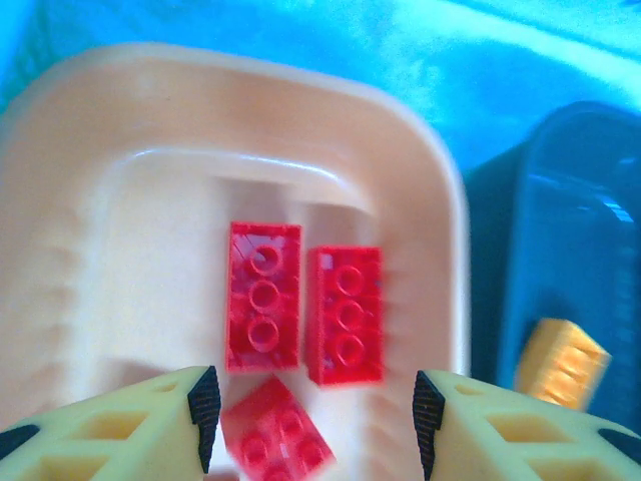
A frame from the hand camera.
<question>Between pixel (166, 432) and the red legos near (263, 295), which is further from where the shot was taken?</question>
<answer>I think the red legos near (263, 295).</answer>
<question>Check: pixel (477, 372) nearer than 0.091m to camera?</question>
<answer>nope</answer>
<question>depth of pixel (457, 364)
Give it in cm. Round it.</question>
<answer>Close to 15cm.</answer>
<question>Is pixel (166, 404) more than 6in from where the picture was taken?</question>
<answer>nope</answer>
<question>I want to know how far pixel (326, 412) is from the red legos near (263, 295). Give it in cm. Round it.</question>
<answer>Looks like 7cm.</answer>
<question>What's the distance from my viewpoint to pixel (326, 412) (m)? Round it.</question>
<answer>Roughly 0.19m from the viewpoint.</answer>
